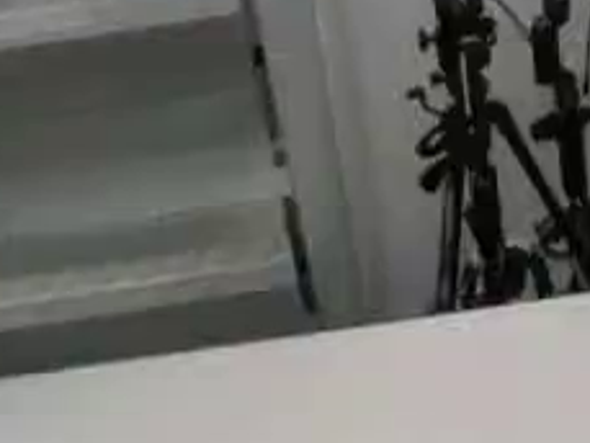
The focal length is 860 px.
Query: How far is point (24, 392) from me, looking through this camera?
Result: 0.76 m.
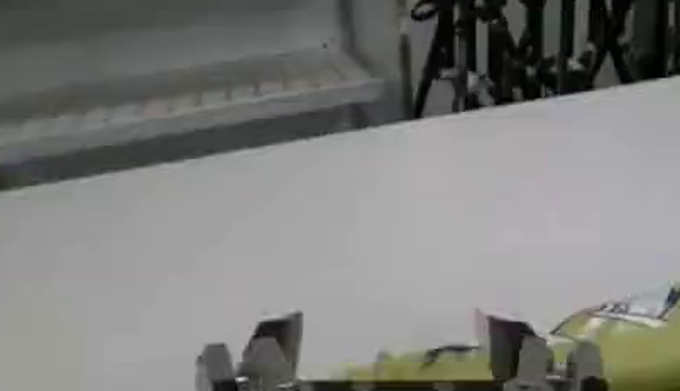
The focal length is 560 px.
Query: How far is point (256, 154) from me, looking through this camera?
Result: 0.61 m.
